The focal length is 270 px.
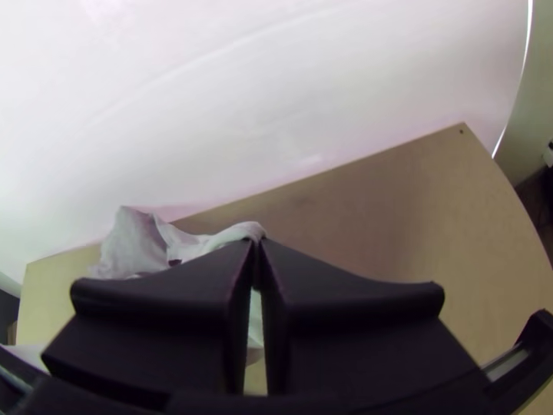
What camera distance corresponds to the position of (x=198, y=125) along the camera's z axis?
0.330 meters

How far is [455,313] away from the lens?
0.793 ft

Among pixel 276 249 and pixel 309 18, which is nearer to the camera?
pixel 276 249

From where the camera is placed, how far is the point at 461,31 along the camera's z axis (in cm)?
25.7

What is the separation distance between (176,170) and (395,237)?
331mm

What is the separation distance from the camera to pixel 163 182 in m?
0.401

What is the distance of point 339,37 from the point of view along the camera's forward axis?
0.262 meters

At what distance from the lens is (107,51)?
0.706ft

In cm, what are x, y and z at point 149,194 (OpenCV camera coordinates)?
(-21.8, -1.8, 41.7)

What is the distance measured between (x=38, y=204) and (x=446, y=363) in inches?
24.47

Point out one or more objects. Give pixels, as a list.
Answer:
- t-shirt (135,241)

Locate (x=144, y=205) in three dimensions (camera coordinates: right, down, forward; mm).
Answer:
(-237, 1, 434)

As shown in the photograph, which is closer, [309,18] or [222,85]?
[309,18]

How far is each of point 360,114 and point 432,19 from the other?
18.8 cm

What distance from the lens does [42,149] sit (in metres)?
0.290

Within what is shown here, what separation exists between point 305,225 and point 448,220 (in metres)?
0.203

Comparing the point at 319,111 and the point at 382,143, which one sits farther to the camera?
the point at 382,143

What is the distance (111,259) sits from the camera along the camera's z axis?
42.7cm
